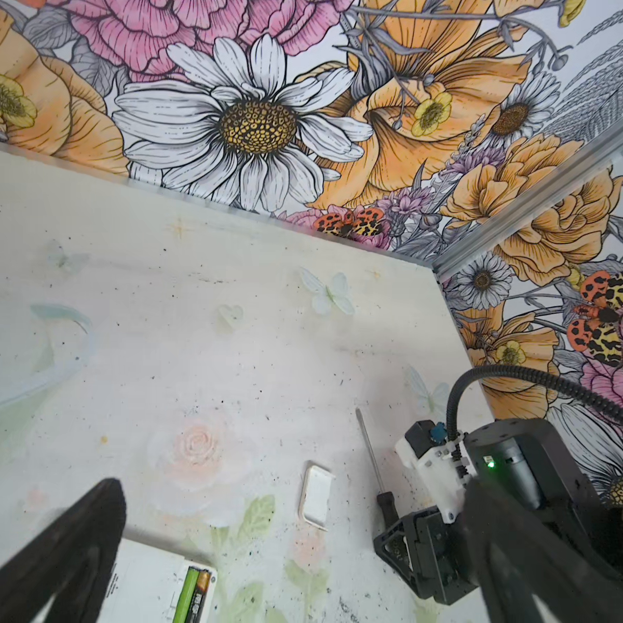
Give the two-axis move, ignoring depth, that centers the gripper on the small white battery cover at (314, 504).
right by 2.3 centimeters, down by 28.1 centimeters
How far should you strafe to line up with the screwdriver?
right by 11.6 centimeters
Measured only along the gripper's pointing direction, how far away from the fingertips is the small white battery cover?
19.3 centimeters
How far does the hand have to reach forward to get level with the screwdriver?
21.9 centimeters
